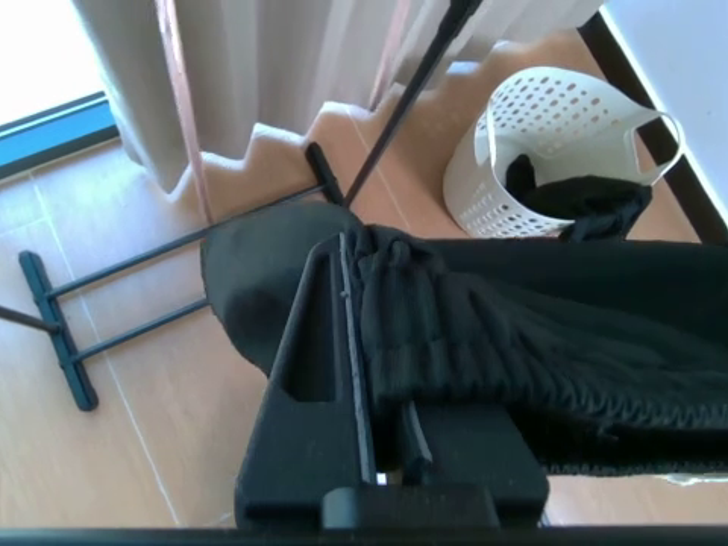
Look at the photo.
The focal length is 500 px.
Q: How far from the camera would you say the spot at (x=119, y=458) is, in m?
A: Maybe 1.065 meters.
Q: How far from the camera would you say the spot at (x=434, y=187) is, in m?
A: Maybe 1.420 meters.
Q: How far from the camera would you say the spot at (x=134, y=389) is, in m?
A: Maybe 1.115 meters.
